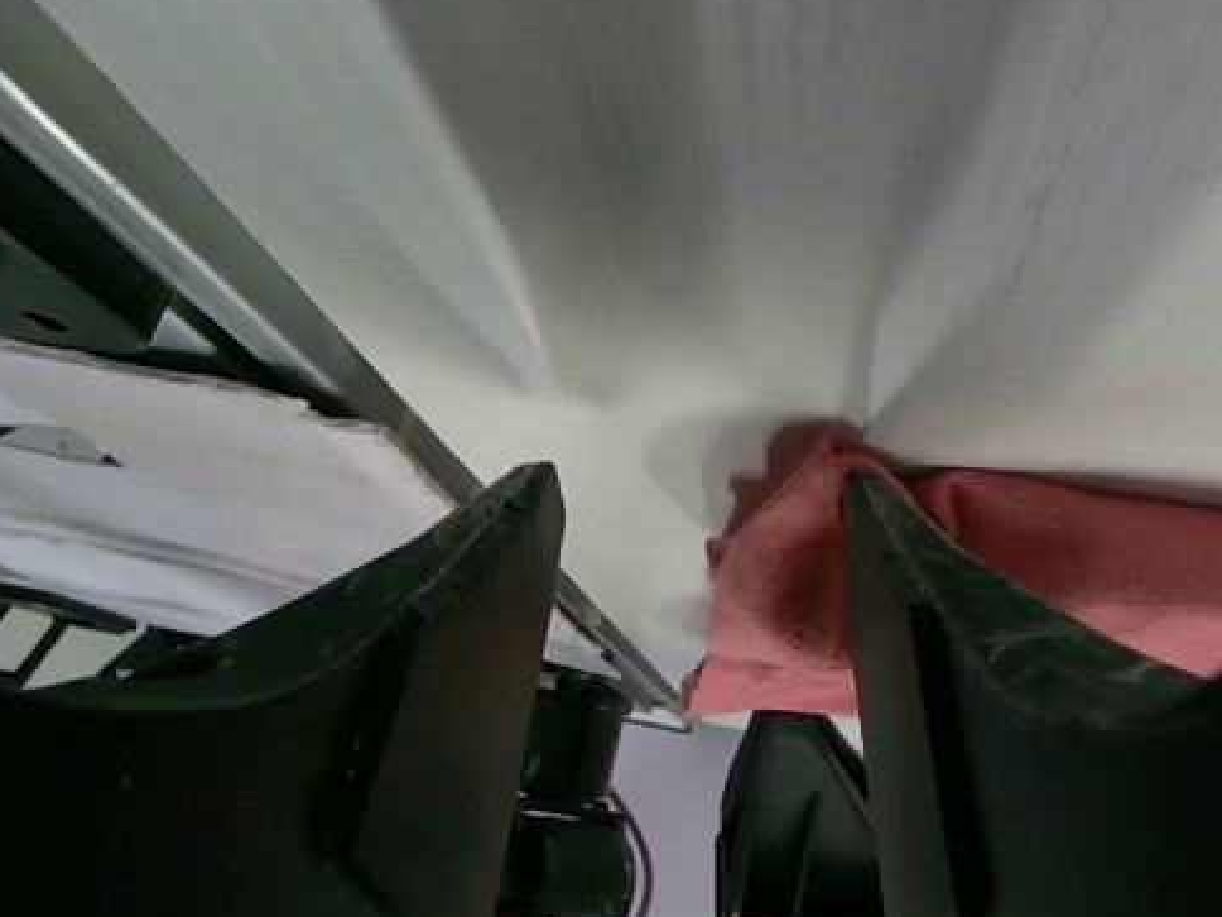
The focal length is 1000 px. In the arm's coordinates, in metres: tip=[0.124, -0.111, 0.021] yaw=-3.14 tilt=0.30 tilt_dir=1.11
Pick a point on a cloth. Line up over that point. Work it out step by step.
Cloth: pixel (1187, 584)
Going straight down, the gripper lands at: (697, 405)
Gap right in the picture ≈ 0.073 m
Gap up in the picture ≈ 0.001 m
Picture right, in the arm's axes = (cos(yaw), sin(yaw)) = (cos(-3.14), sin(-3.14)) = (-1.000, -0.002)
Picture up, in the arm's axes = (-sin(yaw), cos(yaw)) = (0.002, -1.000)
Move = gap right × picture right + gap up × picture up = 0.073 × (-1.000, -0.002) + 0.001 × (0.002, -1.000) = (-0.073, -0.001) m
New position = tip + move = (0.124, -0.111) + (-0.073, -0.001) = (0.051, -0.112) m
Distance to move = √((-0.073)² + (-0.001)²) = 0.073 m
Lined up to begin with (within 0.02 m)? 0.073 ≥ 0.02, so no
